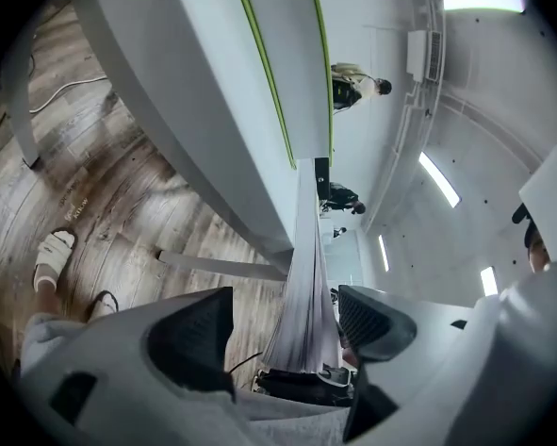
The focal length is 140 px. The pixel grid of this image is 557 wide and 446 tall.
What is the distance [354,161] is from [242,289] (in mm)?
4025

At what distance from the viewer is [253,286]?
1632 millimetres

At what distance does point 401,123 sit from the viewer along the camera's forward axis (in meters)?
1.998

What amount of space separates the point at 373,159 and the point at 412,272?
11.551 ft

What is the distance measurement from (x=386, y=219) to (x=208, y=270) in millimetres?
4969

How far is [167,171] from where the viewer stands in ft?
2.243

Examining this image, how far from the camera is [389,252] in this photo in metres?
4.408

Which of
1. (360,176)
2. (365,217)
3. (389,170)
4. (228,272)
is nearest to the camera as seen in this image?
(228,272)

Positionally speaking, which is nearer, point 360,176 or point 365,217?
point 360,176

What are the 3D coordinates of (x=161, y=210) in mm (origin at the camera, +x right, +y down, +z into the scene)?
(-639, -61, 659)

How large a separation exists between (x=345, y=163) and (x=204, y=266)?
4.151 meters

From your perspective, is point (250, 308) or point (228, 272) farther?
point (250, 308)

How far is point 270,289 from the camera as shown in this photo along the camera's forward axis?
7.172ft

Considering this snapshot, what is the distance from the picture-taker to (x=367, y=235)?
17.186 ft

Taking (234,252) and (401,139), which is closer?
(234,252)

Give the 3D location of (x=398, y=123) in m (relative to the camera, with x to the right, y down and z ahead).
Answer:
(2.882, -2.390, 2.340)

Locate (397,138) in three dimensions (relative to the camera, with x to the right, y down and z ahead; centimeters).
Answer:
(266.3, -190.4, 230.4)

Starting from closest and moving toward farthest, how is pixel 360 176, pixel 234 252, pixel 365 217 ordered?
1. pixel 234 252
2. pixel 360 176
3. pixel 365 217

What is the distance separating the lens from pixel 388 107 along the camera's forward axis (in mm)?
2102

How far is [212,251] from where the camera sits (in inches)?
40.71

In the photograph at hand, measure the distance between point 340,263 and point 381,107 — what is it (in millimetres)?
4913

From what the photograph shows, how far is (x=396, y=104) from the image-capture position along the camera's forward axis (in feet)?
6.522

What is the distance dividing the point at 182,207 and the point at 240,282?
0.905 m
